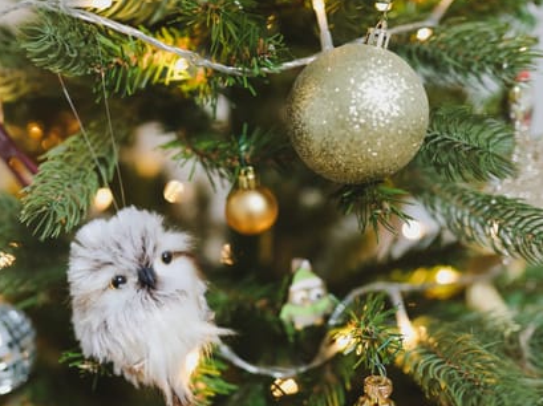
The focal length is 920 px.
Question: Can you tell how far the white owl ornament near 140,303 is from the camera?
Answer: 427 millimetres

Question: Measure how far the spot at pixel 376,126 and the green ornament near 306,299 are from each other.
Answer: 118 millimetres

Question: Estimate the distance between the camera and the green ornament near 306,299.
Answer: 479 millimetres

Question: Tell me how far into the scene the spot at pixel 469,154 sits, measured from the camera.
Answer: 425 millimetres

